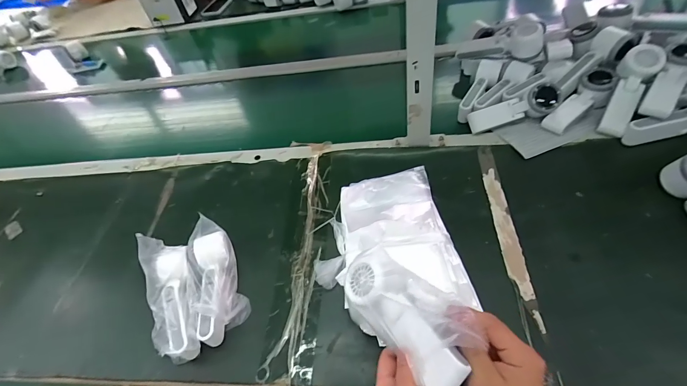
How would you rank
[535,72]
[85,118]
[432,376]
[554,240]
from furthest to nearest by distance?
1. [85,118]
2. [535,72]
3. [554,240]
4. [432,376]

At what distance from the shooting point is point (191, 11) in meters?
1.24

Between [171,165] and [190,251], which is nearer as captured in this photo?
[190,251]

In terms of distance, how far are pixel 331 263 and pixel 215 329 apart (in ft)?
0.58

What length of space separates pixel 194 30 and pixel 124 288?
1.03 meters

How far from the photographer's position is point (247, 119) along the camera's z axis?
91.88 inches

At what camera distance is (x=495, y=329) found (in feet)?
1.01

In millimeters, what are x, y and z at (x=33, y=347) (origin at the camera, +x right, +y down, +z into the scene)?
(-506, 253, 554)

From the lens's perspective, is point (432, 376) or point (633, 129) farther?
point (633, 129)

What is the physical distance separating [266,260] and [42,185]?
1.902ft

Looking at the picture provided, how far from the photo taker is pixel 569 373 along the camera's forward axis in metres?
0.54

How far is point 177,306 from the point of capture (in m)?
0.47

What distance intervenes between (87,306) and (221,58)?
1387 mm

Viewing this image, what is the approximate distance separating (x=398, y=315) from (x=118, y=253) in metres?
0.56

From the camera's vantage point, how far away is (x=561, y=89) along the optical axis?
2.056 ft

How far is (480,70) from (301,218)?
48.0 cm

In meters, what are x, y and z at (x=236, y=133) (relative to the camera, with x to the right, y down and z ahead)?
(-0.747, -0.413, 2.375)

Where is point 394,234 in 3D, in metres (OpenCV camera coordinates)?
(0.071, 0.058, 0.477)

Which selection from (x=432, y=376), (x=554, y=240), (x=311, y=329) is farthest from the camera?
(x=554, y=240)

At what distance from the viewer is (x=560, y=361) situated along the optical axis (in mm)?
549

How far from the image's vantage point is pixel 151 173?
713 mm

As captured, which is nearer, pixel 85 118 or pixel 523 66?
pixel 523 66

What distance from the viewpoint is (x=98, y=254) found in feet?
2.06
